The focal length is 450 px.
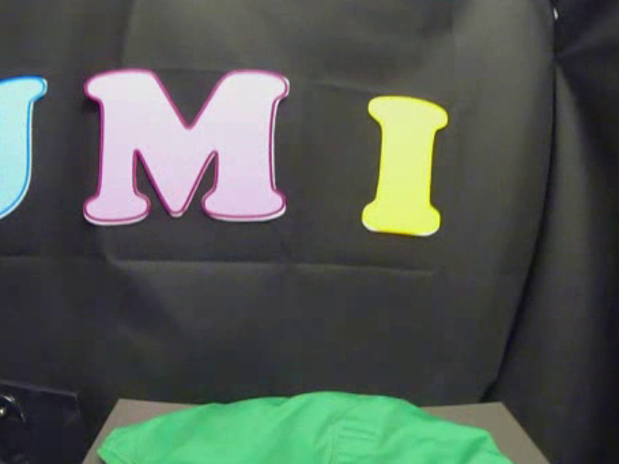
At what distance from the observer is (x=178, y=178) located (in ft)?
2.480

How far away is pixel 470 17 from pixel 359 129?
42.8 cm

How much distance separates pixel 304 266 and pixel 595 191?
2.026 feet

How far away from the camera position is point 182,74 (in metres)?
0.735

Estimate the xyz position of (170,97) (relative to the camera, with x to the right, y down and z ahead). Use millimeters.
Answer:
(-236, -282, 735)

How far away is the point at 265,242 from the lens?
0.803 meters

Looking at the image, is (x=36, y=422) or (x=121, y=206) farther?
(x=121, y=206)

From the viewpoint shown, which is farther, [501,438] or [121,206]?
[121,206]

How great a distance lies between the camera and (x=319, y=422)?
297 mm

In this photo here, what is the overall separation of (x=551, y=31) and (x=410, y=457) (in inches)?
41.21

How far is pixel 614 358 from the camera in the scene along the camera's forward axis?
673 mm

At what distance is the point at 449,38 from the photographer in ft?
2.745

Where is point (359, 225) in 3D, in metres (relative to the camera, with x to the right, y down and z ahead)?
(0.095, -0.016, 0.839)

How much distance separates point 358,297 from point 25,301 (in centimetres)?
64.1

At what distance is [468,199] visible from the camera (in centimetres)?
88.1

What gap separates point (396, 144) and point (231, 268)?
410mm

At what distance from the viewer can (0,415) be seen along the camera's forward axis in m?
0.354

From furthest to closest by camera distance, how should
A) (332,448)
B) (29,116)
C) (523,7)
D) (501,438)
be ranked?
(523,7) > (29,116) > (501,438) > (332,448)

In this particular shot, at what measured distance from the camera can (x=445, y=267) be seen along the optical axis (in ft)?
2.914

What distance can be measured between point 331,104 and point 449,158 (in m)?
0.264

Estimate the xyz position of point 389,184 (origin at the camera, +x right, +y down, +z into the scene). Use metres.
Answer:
(0.153, -0.107, 0.842)

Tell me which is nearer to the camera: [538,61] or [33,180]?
[33,180]

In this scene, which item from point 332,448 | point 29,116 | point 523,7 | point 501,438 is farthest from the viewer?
point 523,7
